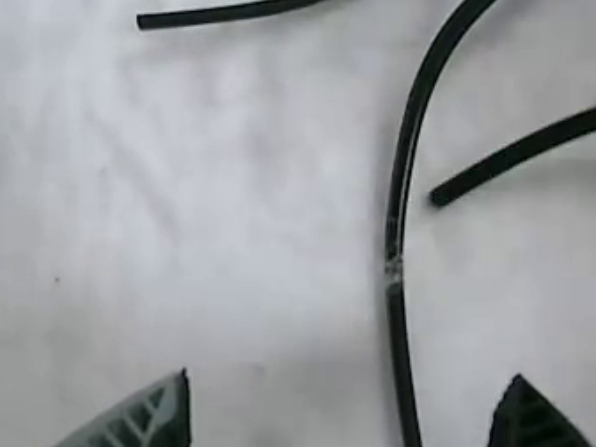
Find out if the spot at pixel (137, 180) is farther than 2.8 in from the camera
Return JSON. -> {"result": true}
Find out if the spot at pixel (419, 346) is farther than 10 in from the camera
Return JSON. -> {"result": false}
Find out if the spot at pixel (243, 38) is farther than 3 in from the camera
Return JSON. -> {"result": true}
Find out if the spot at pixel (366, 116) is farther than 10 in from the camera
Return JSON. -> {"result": false}
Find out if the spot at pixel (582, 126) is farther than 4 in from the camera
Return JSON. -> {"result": true}
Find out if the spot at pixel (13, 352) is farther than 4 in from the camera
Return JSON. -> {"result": true}
